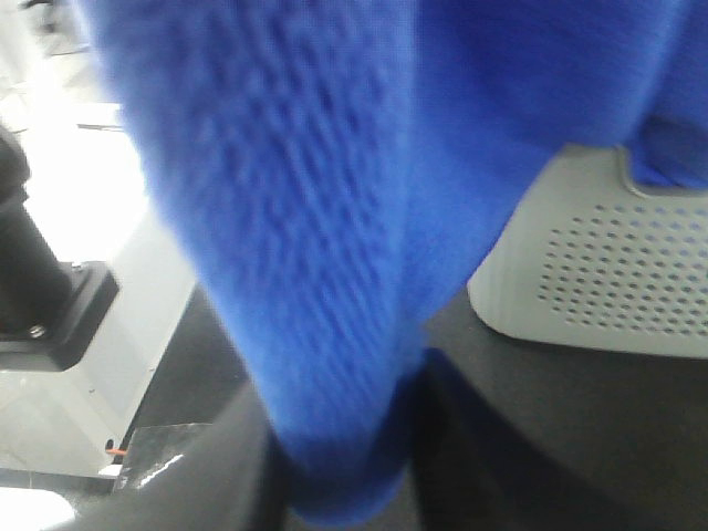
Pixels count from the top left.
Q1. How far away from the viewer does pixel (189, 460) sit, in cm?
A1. 7.5 centimetres

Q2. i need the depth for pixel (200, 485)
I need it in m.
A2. 0.069 metres

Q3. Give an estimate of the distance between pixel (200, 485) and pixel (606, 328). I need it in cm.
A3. 36.6 centimetres

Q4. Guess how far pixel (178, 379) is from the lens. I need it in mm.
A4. 420 millimetres

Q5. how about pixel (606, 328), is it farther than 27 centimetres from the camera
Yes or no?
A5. yes

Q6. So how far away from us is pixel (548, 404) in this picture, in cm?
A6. 37.3 centimetres

